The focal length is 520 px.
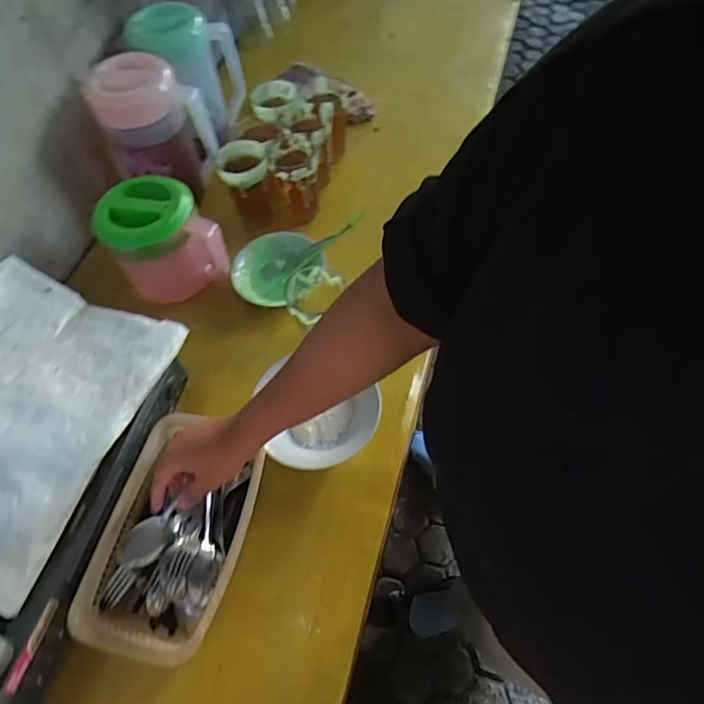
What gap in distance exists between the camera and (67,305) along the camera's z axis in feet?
2.251

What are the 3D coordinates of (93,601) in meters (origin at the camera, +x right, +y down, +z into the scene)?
(-0.280, 0.270, 0.563)

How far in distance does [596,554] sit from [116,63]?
88.0cm

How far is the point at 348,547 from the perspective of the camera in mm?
617

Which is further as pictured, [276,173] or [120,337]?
[276,173]

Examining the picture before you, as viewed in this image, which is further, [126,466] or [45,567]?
[126,466]

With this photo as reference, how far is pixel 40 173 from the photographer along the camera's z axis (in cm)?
78.1

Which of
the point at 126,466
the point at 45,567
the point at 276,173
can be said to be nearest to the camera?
the point at 45,567

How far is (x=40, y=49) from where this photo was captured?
741 mm

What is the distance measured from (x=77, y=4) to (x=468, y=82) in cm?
73.6

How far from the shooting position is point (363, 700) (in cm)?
117.7

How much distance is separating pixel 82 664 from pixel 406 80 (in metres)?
1.133

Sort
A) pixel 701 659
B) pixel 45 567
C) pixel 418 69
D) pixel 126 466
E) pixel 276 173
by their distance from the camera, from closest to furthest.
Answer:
pixel 701 659, pixel 45 567, pixel 126 466, pixel 276 173, pixel 418 69

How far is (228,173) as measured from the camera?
0.797m

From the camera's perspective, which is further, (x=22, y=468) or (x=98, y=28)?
(x=98, y=28)

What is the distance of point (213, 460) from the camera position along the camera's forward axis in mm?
532

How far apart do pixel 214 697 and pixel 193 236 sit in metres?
0.571

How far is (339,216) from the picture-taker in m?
0.950

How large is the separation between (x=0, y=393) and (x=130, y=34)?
2.001ft

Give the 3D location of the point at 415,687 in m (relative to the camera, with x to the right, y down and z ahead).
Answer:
(0.148, 0.780, 1.211)

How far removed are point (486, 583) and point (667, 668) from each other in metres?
0.144

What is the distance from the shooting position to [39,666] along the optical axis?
529 mm

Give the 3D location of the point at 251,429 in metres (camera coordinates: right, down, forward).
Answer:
(-0.100, 0.078, 0.521)
